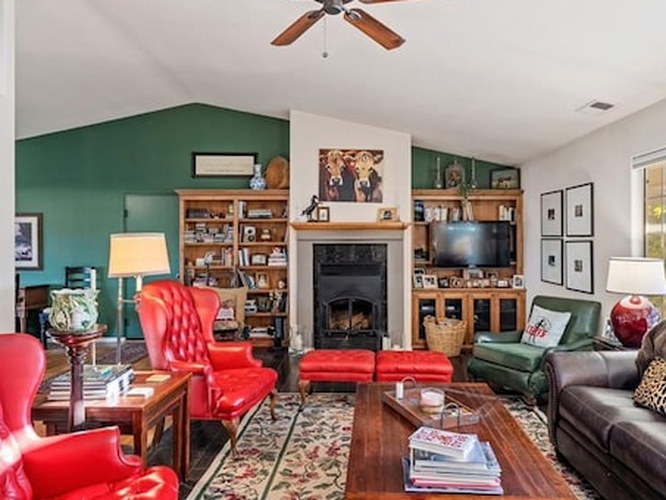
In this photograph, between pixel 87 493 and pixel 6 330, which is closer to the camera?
pixel 87 493

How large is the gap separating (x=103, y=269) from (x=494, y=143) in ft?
17.7

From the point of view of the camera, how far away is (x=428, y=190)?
252 inches

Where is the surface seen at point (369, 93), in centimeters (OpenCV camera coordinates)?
(36, -152, 480)

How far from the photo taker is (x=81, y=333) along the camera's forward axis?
2.19 metres

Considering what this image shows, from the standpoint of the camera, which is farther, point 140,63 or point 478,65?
point 140,63

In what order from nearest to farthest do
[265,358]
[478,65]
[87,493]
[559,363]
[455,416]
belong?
[87,493], [455,416], [559,363], [478,65], [265,358]

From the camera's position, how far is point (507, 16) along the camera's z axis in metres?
2.85

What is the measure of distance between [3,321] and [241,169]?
3.55 metres

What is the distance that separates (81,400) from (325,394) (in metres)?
2.46

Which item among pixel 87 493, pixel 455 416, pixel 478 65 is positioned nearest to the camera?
pixel 87 493

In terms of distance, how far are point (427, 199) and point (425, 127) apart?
3.80 ft

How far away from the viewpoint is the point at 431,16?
304cm

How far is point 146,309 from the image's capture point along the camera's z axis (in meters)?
3.30

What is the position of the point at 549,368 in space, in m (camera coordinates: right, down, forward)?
(1.34, 0.73, 3.01)

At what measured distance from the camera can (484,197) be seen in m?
6.33

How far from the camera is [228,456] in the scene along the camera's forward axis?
314cm

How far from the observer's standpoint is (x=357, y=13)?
2.46 m

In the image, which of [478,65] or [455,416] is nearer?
[455,416]

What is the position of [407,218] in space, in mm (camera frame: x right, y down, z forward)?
(935, -392, 6080)

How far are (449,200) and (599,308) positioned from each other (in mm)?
2612

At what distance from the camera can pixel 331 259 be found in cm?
620

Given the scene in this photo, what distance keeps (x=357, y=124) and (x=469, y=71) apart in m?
2.46
